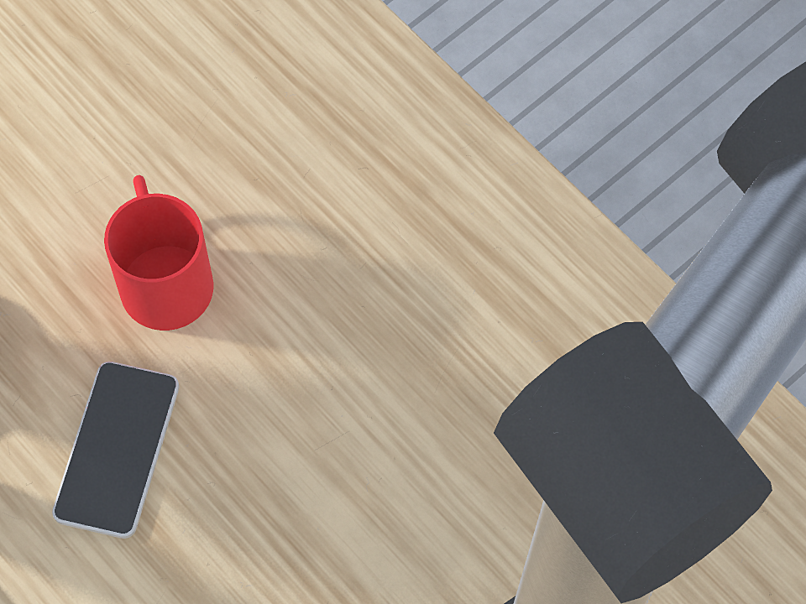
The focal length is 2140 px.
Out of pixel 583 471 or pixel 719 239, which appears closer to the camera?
pixel 583 471

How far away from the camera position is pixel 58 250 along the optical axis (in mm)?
1804

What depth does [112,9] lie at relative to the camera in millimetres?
1900

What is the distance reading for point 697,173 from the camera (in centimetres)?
267.9

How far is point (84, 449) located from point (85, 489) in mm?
34

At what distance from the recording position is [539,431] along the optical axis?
1118 millimetres

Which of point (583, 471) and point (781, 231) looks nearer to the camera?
point (583, 471)

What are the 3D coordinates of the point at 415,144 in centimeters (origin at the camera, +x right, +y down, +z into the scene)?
(1.0, -13.6, 184.3)

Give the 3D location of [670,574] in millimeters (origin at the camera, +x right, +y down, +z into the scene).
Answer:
(144, 147, 1154)

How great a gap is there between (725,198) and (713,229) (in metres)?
0.047

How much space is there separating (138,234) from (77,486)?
21.5 centimetres

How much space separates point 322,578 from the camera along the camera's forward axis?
168.6 cm

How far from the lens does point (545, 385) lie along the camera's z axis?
1116 mm

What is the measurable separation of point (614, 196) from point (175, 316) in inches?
40.54

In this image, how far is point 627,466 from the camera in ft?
3.587

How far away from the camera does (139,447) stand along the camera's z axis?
5.653 feet
